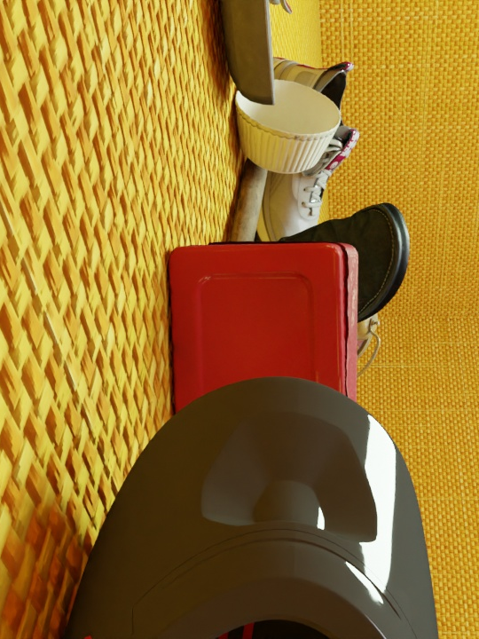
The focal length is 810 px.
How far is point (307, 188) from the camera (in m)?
0.94
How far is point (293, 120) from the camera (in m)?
0.86
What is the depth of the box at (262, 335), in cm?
60.0
